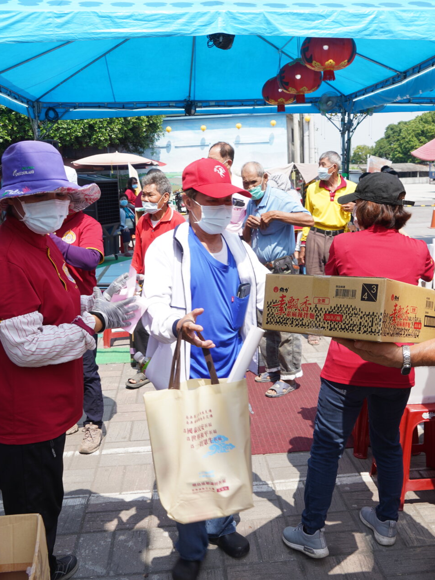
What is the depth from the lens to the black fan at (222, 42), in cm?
616.8
